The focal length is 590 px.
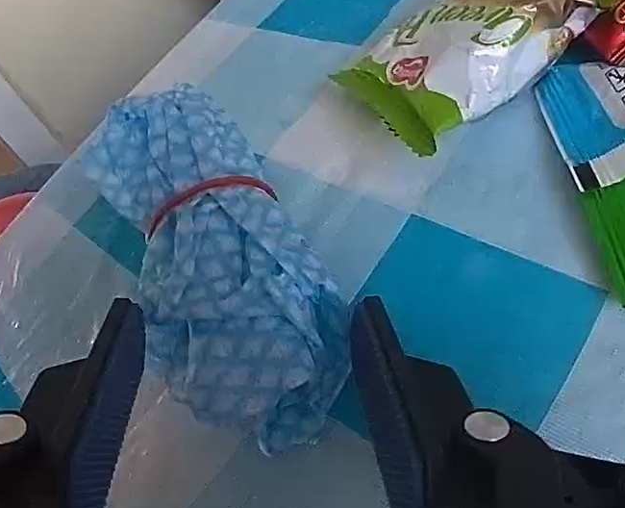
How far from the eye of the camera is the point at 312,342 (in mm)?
127

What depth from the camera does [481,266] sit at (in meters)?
0.143

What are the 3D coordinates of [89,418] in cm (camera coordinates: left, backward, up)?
(3.3, -8.3, -2.6)

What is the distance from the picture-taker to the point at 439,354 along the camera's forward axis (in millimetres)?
135

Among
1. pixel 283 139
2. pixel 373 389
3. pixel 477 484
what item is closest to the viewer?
pixel 477 484

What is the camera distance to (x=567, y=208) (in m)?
0.141

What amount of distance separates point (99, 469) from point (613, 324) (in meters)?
0.108

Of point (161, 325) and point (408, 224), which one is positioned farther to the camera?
point (408, 224)

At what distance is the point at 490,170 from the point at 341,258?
0.155ft

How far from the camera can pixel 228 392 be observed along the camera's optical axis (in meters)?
0.125

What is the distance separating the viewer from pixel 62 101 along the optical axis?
27.49 inches

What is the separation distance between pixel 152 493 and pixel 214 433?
2.3 centimetres

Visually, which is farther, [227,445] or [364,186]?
[364,186]

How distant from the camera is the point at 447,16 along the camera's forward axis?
0.524 ft

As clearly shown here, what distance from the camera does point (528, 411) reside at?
12.0cm

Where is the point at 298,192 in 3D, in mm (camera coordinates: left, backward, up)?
(4, -179, 18)

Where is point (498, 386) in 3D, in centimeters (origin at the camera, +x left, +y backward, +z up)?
(-4.1, -12.6, -3.0)

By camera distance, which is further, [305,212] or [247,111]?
[247,111]

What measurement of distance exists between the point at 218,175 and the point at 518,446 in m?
0.096

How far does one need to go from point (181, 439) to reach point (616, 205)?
12.2cm

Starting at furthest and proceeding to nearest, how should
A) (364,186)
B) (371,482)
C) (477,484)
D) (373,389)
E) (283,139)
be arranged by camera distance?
(283,139) → (364,186) → (371,482) → (373,389) → (477,484)

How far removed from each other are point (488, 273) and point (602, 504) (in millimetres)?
75

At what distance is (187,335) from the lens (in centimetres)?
12.8
